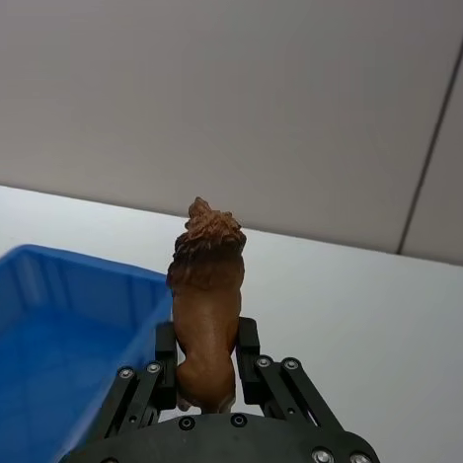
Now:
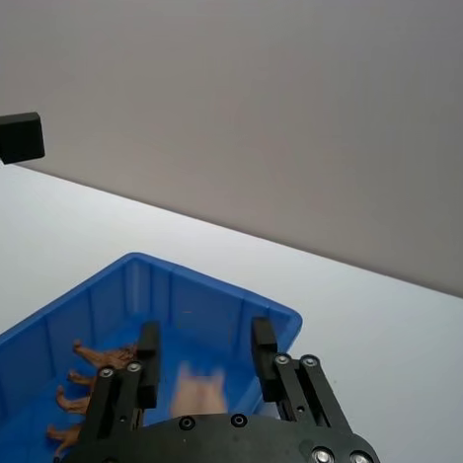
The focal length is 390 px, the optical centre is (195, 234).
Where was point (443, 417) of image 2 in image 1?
[323, 352]
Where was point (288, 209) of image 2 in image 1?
[187, 182]
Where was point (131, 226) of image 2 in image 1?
[35, 219]
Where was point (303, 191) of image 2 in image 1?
[197, 162]
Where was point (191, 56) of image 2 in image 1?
[67, 38]
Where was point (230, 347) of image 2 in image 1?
[128, 322]
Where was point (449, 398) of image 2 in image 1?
[329, 334]
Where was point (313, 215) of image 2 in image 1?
[210, 185]
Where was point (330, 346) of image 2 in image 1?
hidden
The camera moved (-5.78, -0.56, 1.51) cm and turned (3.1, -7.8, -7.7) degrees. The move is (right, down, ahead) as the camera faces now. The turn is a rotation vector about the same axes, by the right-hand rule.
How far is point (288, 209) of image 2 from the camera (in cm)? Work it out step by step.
Same point in image 1: (187, 182)
Lens distortion: small
Corrected for the turn = (187, 182) rotated by (-3.1, 7.8, 7.7) degrees = (246, 206)
Shift in x = 246 - 288 = -42 px
Pixels from centre = 246 - 195 = 51 px
Depth = (focal length * move right - pixels from centre * move ahead) / shift = (390 * (-5.78) - 51 * 1.51) / (-42) = (-2254.2 - 77.01) / (-42) = -2331.21 / (-42) = 55.5 cm
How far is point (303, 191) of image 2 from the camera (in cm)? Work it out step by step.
Same point in image 1: (197, 162)
Lens distortion: small
Corrected for the turn = (197, 162) rotated by (-3.1, 7.8, 7.7) degrees = (258, 187)
Shift in x = 258 - 303 = -45 px
Pixels from centre = 258 - 195 = 63 px
Depth = (focal length * move right - pixels from centre * move ahead) / shift = (390 * (-5.78) - 63 * 1.51) / (-45) = (-2254.2 - 95.13) / (-45) = -2349.33 / (-45) = 52.2 cm
